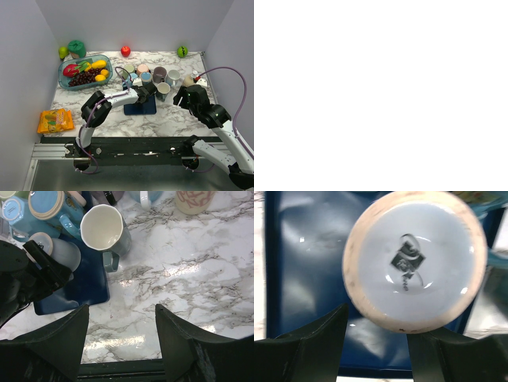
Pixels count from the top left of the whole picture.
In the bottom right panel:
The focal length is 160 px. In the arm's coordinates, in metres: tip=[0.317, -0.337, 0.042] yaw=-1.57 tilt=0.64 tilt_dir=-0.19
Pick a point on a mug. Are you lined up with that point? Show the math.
Mug: pixel (413, 258)
Where the gripper would land if lowered straight down: (373, 300)
Gap right in the image ≈ 0.013 m
Gap up in the image ≈ 0.050 m
Image right, in the arm's axes = (cos(yaw), sin(yaw)) = (cos(-1.57), sin(-1.57)) = (0.001, -1.000)
Image up, in the arm's axes = (-sin(yaw), cos(yaw)) = (1.000, 0.001)
Move = gap right × image right + gap up × image up = 0.013 × (0.001, -1.000) + 0.050 × (1.000, 0.001) = (0.050, -0.013) m
Target = tip + move = (0.317, -0.337) + (0.050, -0.013) = (0.367, -0.350) m
Distance to move = √(0.050² + (-0.013)²) = 0.052 m
Lined up (within 0.02 m)? 0.052 ≥ 0.02, so no
